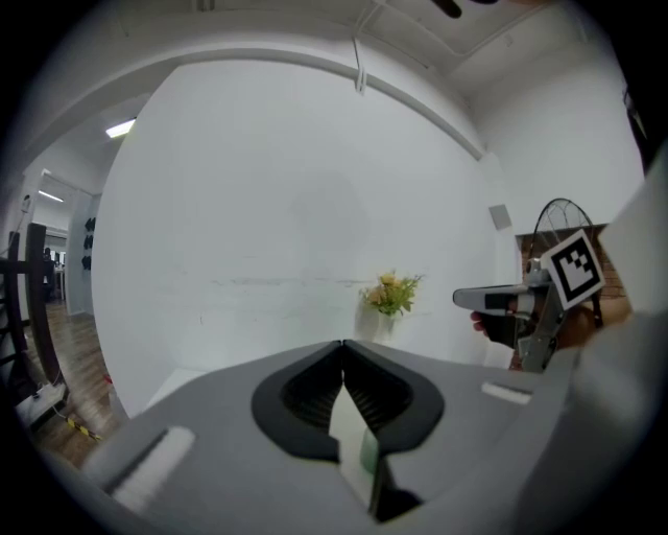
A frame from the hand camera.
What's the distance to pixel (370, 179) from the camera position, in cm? approx. 54.2 cm
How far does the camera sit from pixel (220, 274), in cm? approx. 38.2 cm
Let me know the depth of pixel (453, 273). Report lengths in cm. approx. 70.0 cm
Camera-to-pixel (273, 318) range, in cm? approx. 42.9 cm
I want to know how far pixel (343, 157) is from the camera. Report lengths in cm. approx. 50.8 cm
